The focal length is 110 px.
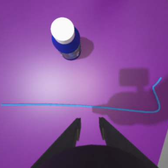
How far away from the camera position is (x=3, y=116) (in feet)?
0.772

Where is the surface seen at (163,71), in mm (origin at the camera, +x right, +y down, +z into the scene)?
(179, -28, 235)

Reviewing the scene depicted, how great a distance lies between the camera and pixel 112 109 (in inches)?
9.27

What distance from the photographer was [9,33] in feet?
0.764

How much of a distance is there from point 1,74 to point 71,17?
19.5 centimetres

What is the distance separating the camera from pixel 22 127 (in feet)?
0.773

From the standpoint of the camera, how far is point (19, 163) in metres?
0.237

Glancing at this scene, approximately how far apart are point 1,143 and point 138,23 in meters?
0.396

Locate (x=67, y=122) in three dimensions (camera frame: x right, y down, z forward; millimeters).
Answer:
(-35, 84, 236)

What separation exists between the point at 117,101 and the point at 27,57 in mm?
220

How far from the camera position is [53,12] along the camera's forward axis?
23.3cm

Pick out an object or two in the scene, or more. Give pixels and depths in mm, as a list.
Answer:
- bottle (66, 39): 142 mm

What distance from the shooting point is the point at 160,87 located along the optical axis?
0.235 meters

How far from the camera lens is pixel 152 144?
0.237 metres

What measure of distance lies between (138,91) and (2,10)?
13.47 inches
